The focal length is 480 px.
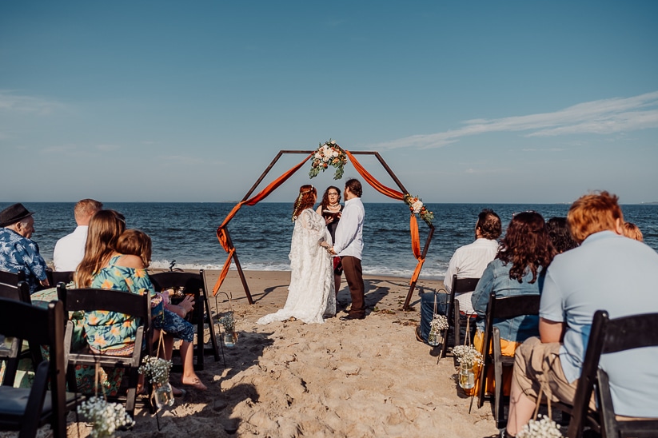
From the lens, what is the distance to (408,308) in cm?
801

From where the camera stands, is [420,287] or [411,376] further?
[420,287]

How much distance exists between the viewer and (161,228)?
3466 cm

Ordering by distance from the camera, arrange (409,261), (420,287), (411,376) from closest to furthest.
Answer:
(411,376), (420,287), (409,261)

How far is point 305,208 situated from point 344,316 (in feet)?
5.79

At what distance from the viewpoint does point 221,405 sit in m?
3.79

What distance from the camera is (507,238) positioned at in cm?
376

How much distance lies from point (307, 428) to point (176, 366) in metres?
1.41

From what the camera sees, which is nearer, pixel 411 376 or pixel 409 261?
pixel 411 376

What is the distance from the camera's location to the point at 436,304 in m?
5.40

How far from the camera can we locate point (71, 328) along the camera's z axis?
3.13 m

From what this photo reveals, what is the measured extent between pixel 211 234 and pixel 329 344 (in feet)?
80.0

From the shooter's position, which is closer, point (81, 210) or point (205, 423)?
point (205, 423)

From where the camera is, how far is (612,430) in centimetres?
232

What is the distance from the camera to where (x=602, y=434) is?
7.74 ft

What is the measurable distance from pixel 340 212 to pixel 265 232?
2279cm

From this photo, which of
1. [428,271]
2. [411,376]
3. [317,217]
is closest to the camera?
[411,376]

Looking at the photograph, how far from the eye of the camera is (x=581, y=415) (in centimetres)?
238

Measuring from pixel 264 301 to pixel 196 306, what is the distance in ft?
13.6

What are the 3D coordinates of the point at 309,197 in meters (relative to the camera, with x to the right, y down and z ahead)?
(-0.29, -0.33, 7.13)

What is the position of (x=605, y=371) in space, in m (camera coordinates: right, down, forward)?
(1.37, 0.76, 2.39)

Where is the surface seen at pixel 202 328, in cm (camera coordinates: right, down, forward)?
(-120, 104, 450)

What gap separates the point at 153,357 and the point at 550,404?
2580mm
